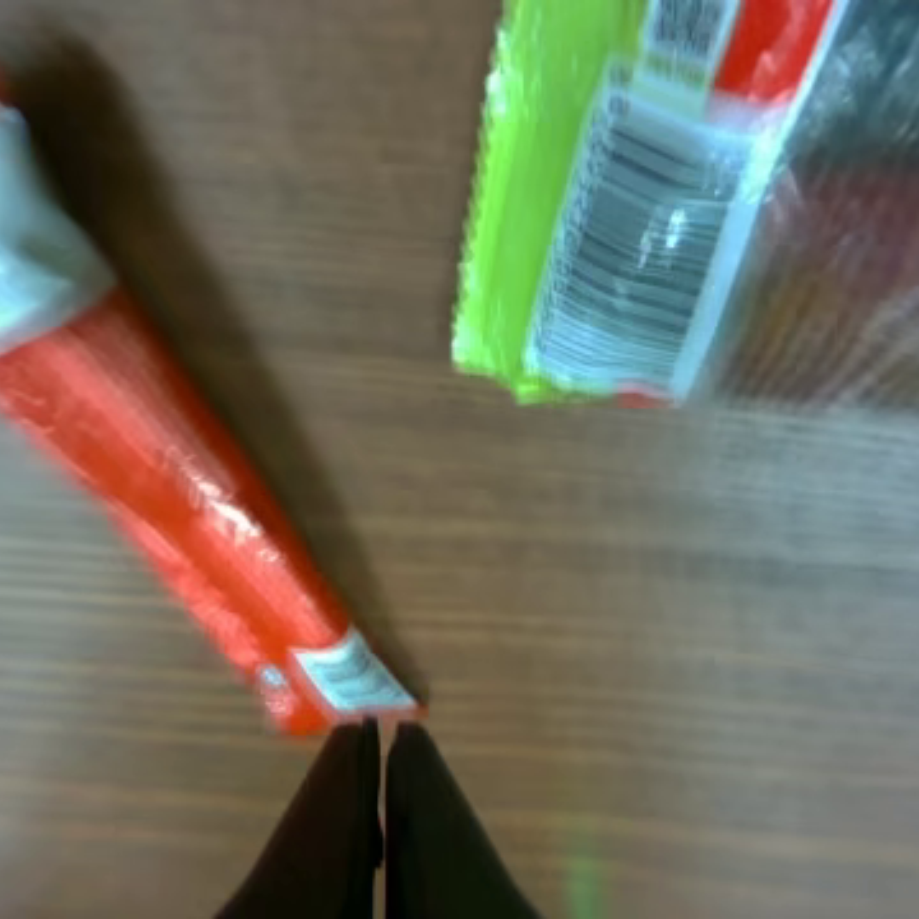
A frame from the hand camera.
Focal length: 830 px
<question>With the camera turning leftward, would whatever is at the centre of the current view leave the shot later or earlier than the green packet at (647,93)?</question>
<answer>Later</answer>
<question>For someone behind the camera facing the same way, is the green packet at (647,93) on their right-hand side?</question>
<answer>Yes</answer>
